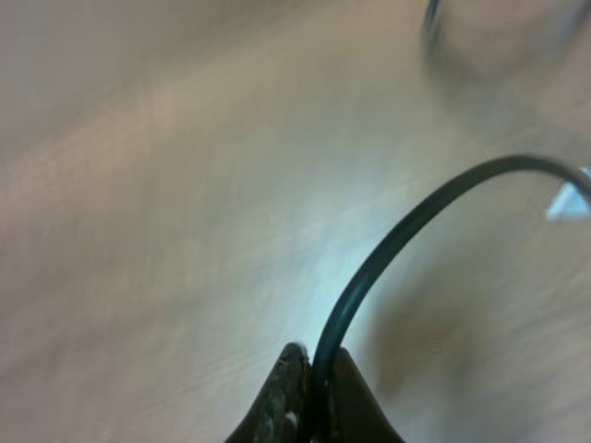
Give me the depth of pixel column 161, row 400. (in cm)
~26.2 cm
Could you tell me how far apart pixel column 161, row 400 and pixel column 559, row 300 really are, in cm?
~25.1 cm
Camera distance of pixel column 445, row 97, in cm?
~25.6 cm
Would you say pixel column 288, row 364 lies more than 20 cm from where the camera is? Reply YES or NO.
NO
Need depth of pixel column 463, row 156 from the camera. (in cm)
~24.6 cm
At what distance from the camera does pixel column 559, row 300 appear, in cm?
~21.9 cm
